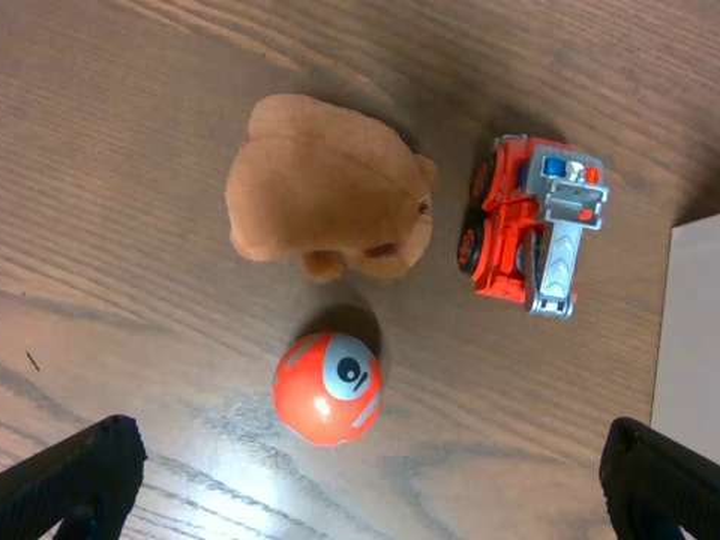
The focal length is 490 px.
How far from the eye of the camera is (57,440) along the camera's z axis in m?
0.279

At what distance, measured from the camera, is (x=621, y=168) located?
0.317m

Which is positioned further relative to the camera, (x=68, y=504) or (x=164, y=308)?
(x=164, y=308)

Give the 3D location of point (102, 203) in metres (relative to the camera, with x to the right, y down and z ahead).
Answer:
(-0.156, -0.040, 0.296)

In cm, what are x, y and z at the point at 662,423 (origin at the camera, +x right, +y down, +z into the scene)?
(18.2, 9.2, 28.8)

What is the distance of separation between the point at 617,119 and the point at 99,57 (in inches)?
13.29

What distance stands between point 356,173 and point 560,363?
18.2 cm

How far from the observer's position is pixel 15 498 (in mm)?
66

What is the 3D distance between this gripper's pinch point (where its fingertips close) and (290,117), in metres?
0.168

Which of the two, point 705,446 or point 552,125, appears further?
point 552,125

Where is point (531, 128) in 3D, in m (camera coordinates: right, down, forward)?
(0.112, -0.093, 0.317)

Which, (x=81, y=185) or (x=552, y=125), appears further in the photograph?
(x=552, y=125)

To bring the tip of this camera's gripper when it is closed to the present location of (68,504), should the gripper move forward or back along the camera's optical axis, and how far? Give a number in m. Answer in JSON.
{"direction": "back", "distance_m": 0.019}

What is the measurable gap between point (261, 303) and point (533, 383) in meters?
0.173

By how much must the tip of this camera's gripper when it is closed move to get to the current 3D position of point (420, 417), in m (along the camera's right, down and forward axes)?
(0.037, 0.055, 0.197)

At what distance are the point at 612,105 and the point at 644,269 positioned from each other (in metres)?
0.111

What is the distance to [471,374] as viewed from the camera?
29.6 centimetres

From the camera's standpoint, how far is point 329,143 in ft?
0.705

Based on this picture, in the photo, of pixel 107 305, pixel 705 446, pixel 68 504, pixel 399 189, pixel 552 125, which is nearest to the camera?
pixel 68 504

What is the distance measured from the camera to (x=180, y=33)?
0.311 m

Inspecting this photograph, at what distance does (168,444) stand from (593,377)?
0.259m

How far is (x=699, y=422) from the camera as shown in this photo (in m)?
0.256

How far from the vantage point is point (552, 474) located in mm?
292

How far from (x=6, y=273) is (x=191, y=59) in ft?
0.563

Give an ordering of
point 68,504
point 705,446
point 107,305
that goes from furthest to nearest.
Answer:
point 107,305 → point 705,446 → point 68,504

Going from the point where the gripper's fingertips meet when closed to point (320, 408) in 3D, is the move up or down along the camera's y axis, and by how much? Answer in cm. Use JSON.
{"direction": "down", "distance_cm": 3.3}

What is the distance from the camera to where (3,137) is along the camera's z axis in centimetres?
29.7
